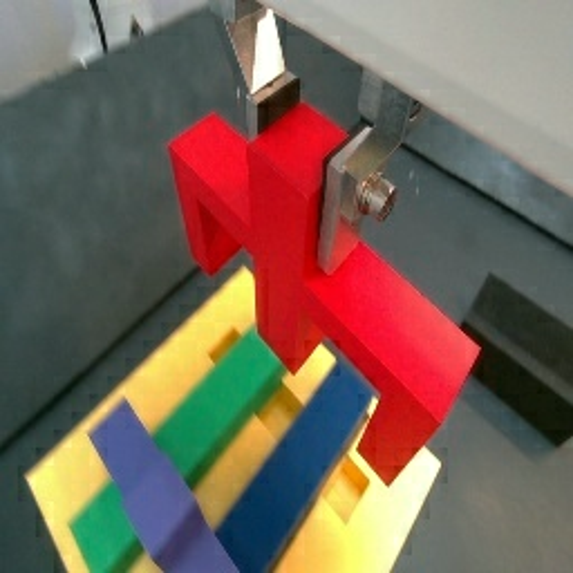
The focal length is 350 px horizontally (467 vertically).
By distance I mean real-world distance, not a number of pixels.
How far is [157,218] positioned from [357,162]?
35.0 cm

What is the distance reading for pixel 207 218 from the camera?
197mm

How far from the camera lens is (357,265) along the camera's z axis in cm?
14.4

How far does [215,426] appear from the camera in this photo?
262 mm

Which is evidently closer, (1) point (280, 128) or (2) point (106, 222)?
(1) point (280, 128)

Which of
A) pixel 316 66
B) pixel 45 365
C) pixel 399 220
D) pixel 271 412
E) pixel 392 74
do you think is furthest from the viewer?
pixel 316 66

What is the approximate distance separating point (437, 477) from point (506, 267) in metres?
0.25

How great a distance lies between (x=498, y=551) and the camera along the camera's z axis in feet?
0.97

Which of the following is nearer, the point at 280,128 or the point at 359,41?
the point at 359,41

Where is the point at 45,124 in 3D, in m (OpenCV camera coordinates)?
(-0.235, -0.124, 0.349)

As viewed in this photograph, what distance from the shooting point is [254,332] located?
1.000 ft

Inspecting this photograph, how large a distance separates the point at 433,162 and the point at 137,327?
0.48m

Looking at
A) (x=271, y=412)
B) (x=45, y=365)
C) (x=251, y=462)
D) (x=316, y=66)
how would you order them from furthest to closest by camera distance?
(x=316, y=66) > (x=45, y=365) > (x=271, y=412) > (x=251, y=462)

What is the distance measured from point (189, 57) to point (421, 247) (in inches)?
13.89

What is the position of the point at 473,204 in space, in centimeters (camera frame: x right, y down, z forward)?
(28.8, -9.4, 51.8)

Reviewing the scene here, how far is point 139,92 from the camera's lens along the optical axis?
1.313ft

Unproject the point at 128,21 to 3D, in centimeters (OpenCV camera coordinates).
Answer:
(-24.8, -33.0, 57.1)

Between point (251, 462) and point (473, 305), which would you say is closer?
point (251, 462)

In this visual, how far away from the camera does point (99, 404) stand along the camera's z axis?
356mm

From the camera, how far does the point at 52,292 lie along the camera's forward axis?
351mm

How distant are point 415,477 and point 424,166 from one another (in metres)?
0.41

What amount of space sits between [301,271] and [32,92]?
13.93 inches

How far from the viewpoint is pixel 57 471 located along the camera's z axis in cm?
27.0
